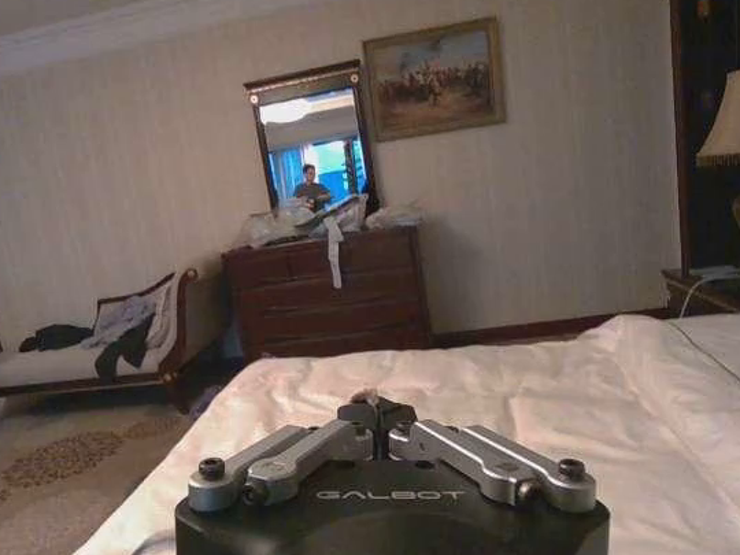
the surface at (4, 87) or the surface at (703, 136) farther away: The surface at (4, 87)
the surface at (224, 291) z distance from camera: 3.54 metres
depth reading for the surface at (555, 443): 1.03 metres
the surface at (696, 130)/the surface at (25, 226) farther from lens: The surface at (25, 226)
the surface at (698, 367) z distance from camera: 1.14 metres
